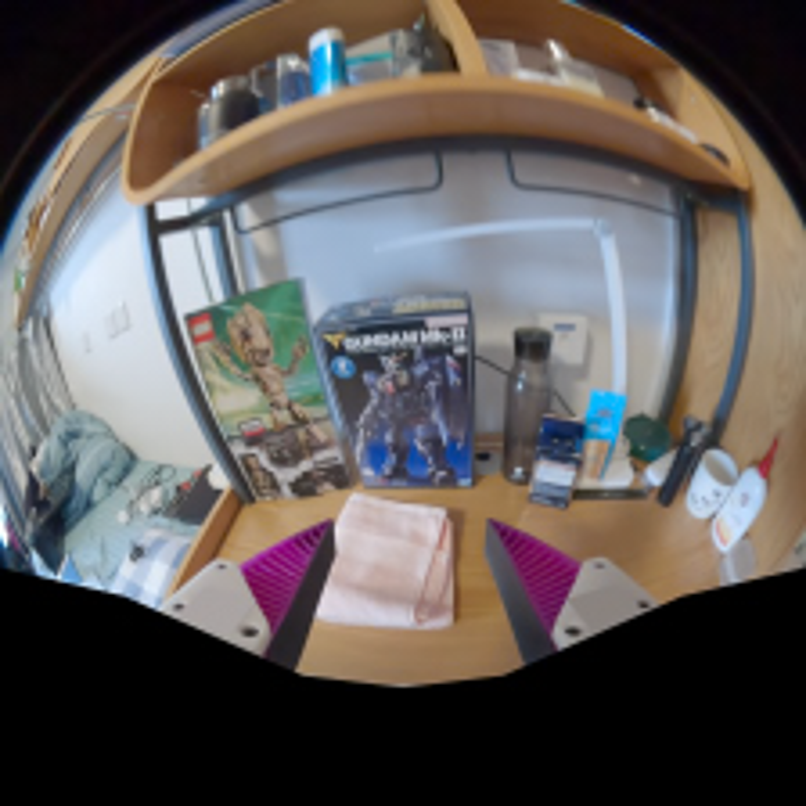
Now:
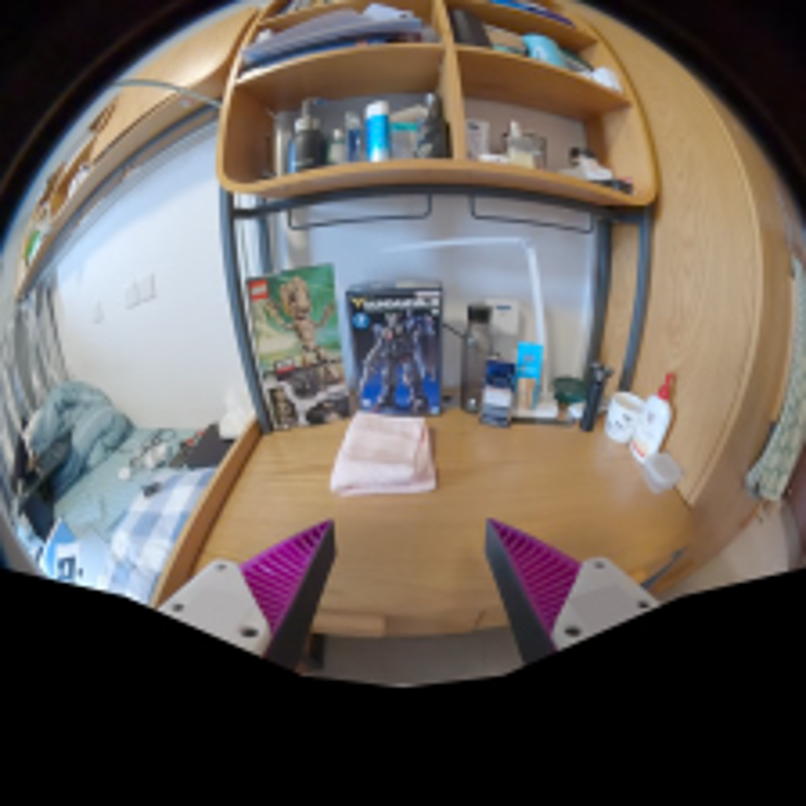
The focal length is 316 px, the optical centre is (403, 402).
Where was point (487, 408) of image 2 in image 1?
[540, 486]
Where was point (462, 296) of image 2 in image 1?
[506, 313]
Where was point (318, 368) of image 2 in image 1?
[296, 430]
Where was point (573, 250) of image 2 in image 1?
[656, 239]
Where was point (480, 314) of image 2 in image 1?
[533, 347]
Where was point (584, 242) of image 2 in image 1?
[666, 229]
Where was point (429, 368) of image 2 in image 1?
[455, 432]
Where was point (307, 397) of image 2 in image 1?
[289, 466]
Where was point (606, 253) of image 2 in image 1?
[692, 246]
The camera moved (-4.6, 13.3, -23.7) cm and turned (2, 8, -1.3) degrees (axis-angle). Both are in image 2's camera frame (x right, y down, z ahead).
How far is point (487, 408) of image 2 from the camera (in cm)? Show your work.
Match in image 1: (540, 486)
Lens distortion: too large to triangulate
Estimated depth: about 69.3 cm
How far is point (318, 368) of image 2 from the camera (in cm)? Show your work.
Match in image 1: (296, 430)
Lens distortion: small
Corrected for the turn = (296, 430) rotated by (-2, -8, 1.3) degrees = (243, 440)
Shift in x = 243 - 318 = -75 px
Pixels from centre = 243 - 403 = -160 px
Depth = (focal length * move right - pixels from centre * move ahead) / shift = (316 * (-4.6) - (-160) * (-23.7)) / (-75) = (-1453.6 - 3792) / (-75) = -5245.6 / (-75) = 69.9 cm
